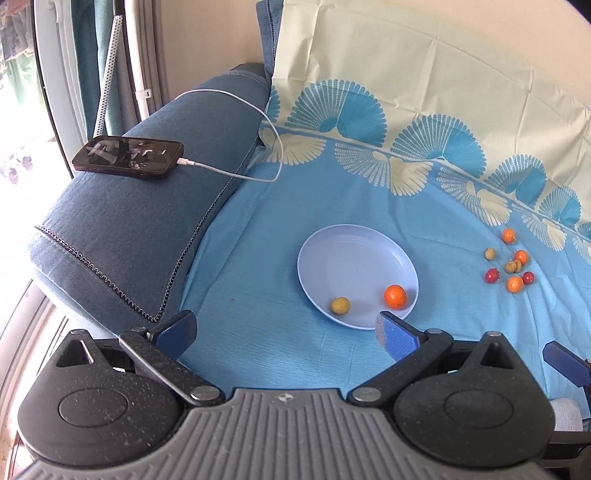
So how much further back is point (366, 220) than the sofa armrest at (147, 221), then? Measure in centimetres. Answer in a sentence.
Depth difference is 21.6 centimeters.

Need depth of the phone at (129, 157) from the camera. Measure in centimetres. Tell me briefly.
30.0 centimeters, roughly.

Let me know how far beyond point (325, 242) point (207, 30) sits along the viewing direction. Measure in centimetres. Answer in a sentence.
My estimate is 22.8 centimeters.

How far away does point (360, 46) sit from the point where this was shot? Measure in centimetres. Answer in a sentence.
I'd estimate 51.4 centimeters.

